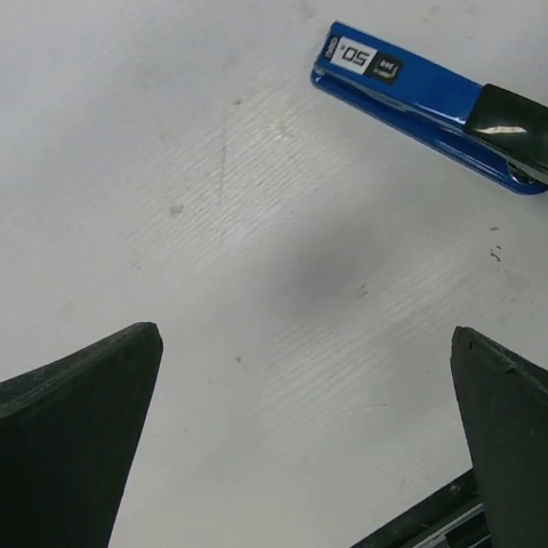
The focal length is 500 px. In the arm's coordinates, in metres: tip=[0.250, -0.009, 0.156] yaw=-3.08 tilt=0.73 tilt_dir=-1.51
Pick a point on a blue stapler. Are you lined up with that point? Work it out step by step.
Blue stapler: at (524, 145)
Where the gripper would land, going straight down: (315, 268)
Offset right in the image ≈ 0.099 m
Offset up in the image ≈ 0.066 m
Image right, in the arm's axes = (cos(yaw), sin(yaw)) = (cos(-3.08), sin(-3.08)) = (-0.998, -0.062)
Image up, in the arm's axes = (-sin(yaw), cos(yaw)) = (0.062, -0.998)
Move = offset right × image right + offset up × image up = 0.099 × (-0.998, -0.062) + 0.066 × (0.062, -0.998) = (-0.095, -0.072) m
Target = tip + move = (0.250, -0.009) + (-0.095, -0.072) = (0.155, -0.081) m
Length of the move = √((-0.095)² + (-0.072)²) = 0.119 m
Lined up (within 0.02 m)? 0.119 ≥ 0.02, so no
